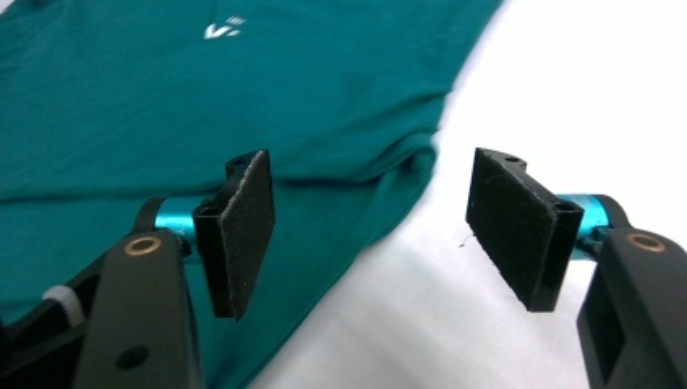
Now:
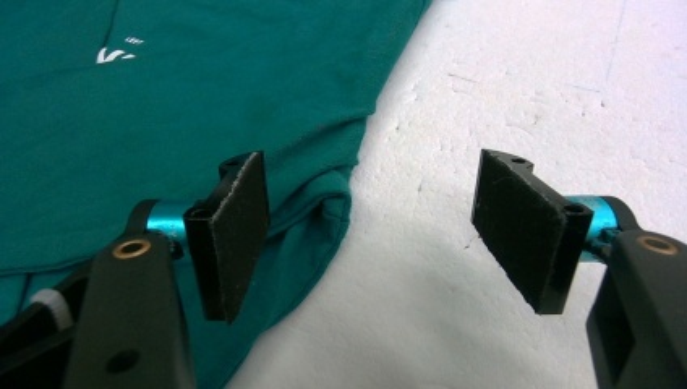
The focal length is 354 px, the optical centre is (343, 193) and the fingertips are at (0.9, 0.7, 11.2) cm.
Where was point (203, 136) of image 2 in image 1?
[305, 101]
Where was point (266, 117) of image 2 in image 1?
[359, 89]
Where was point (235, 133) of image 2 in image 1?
[335, 99]
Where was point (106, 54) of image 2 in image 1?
[214, 29]
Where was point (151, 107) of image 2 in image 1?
[258, 76]
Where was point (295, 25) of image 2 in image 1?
[380, 14]
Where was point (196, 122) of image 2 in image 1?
[298, 89]
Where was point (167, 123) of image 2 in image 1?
[273, 89]
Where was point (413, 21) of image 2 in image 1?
[486, 18]
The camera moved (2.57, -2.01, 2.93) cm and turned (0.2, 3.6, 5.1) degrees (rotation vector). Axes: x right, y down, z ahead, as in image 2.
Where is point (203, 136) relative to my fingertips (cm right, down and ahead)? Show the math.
Same point in image 1: (305, 101)
Lens distortion: small
Corrected for the turn = (305, 101) rotated by (-0.2, -3.6, -5.1) degrees = (274, 106)
Shift in x = 274 - 203 = 71 px
Pixels from centre = 274 - 343 = -69 px
Depth = (focal length × move right - pixels from centre × move ahead) / shift = (354 × 2.57 - (-69) × 2.93) / 71 = (909.78 - (-202.17)) / 71 = 1111.95 / 71 = 15.7 cm
Right of the camera = (x - centre x) × depth / focal length = (203 - 343) × 15.7 / 354 = -6.2 cm
Down from the camera = (y - centre y) × depth / focal length = (136 - 193) × 15.7 / 354 = -2.5 cm
Offset = (right, down, depth) - fingertips = (-6.2, -2.5, 15.7) - (0.9, 0.7, 11.2) = (-7.1, -3.2, 4.5) cm
Would the fingertips close on that exact spot? no
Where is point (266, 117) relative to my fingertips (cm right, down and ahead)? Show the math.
Same point in image 1: (359, 89)
Lens distortion: small
Corrected for the turn = (359, 89) rotated by (-0.2, -3.6, -5.1) degrees = (328, 90)
Shift in x = 328 - 266 = 62 px
Pixels from centre = 328 - 343 = -15 px
Depth = (focal length × move right - pixels from centre × move ahead) / shift = (354 × 2.57 - (-15) × 2.93) / 62 = (909.78 - (-43.95)) / 62 = 953.73 / 62 = 15.4 cm
Right of the camera = (x - centre x) × depth / focal length = (266 - 343) × 15.4 / 354 = -3.3 cm
Down from the camera = (y - centre y) × depth / focal length = (117 - 193) × 15.4 / 354 = -3.3 cm
Offset = (right, down, depth) - fingertips = (-3.3, -3.3, 15.4) - (0.9, 0.7, 11.2) = (-4.2, -4.0, 4.2) cm
Would the fingertips close on that exact spot? no
